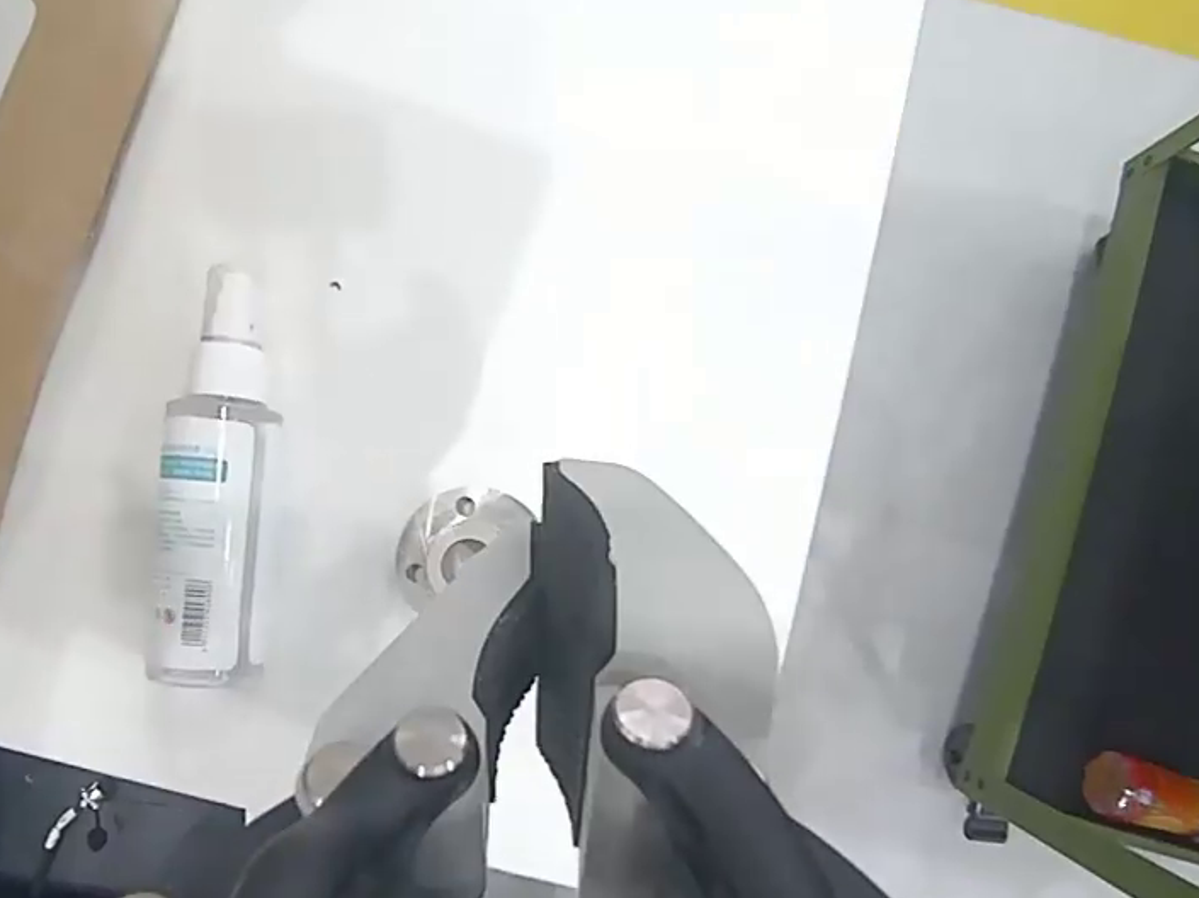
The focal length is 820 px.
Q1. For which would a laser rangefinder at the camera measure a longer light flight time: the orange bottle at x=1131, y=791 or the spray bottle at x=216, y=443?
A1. The orange bottle.

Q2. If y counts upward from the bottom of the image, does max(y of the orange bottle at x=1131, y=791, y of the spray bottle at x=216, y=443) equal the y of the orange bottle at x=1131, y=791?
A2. No.

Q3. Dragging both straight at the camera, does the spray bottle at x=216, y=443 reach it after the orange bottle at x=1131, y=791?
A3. No.

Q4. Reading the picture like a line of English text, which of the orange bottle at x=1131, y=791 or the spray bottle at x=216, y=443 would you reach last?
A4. The orange bottle.

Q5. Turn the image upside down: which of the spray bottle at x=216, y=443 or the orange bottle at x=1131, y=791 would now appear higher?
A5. The orange bottle.

